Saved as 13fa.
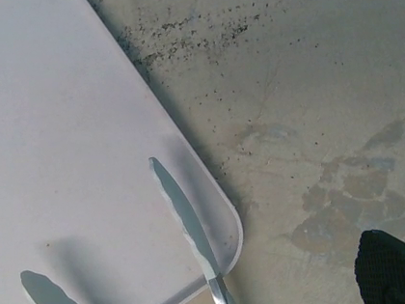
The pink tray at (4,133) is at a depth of 34 centimeters.
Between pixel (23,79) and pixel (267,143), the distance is 24 centimeters.
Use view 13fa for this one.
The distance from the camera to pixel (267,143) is 30 centimeters.
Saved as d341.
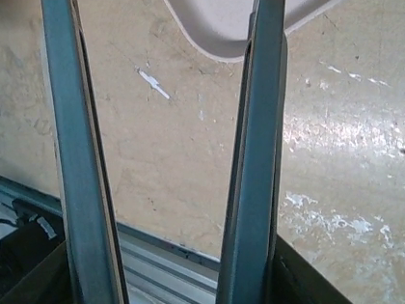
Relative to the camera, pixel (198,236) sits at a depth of 32 centimeters.
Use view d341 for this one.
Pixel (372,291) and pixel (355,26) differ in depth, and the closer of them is pixel (355,26).
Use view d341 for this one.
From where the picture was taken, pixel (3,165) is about 56 centimeters away.
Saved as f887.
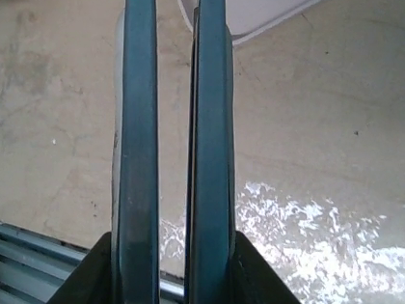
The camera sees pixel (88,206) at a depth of 33 centimeters.
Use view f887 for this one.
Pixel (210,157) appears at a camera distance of 8 centimeters.
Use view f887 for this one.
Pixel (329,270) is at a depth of 24 centimeters.
